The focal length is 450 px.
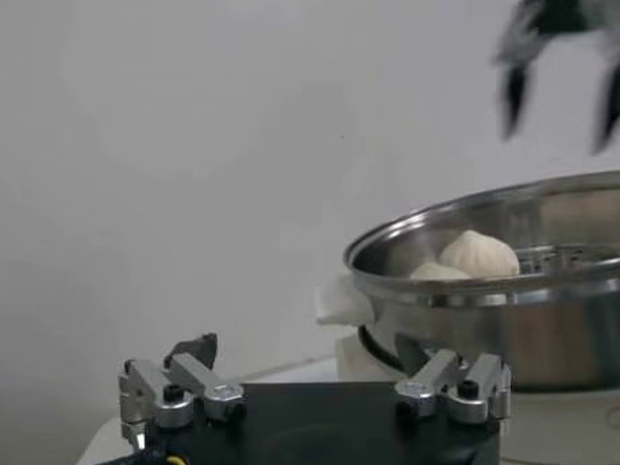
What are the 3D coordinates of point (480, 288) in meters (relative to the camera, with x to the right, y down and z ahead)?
(0.099, 0.033, 0.263)

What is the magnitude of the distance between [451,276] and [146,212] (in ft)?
1.471

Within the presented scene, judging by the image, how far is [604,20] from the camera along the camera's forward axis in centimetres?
30.8

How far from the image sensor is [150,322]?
0.666 meters

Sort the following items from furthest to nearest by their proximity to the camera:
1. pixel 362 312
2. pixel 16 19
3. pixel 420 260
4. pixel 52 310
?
pixel 52 310
pixel 16 19
pixel 420 260
pixel 362 312

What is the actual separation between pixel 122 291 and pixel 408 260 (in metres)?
0.431

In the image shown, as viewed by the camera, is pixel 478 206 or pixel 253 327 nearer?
pixel 478 206

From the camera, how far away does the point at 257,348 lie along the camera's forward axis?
0.692 meters

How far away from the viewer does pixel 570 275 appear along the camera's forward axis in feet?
0.805

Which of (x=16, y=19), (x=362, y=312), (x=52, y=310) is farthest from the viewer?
(x=52, y=310)

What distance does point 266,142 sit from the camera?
643 mm

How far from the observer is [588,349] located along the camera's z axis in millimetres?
253

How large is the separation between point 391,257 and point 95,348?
1.588ft

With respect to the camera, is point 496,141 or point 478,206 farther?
point 496,141

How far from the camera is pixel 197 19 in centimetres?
60.4

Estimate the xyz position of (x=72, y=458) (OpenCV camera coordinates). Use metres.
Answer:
(-0.384, 0.365, 0.686)

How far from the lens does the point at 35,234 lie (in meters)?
0.625

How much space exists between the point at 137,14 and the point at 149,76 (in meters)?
0.083

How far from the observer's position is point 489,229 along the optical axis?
0.497 m

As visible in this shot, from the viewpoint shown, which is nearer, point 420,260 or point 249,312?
point 420,260

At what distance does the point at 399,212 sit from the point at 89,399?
22.19 inches

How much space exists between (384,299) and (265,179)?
375mm

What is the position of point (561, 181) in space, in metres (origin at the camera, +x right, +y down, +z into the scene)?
(0.256, -0.052, 0.468)
